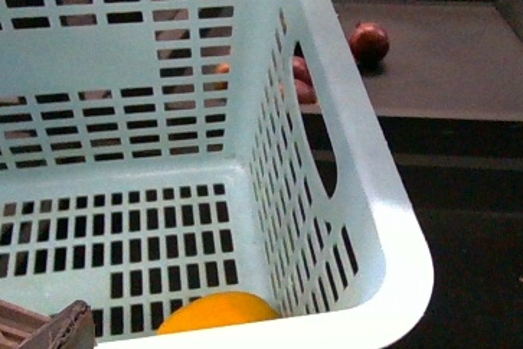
Q: Would pulling the basket located at [61, 121] to the right bring it closer to the centre of the photo?
A: yes
Q: If the two vertical halves of the frame changed places, would the part of the basket located at [61, 121] be found to the right of the centre line?
A: yes
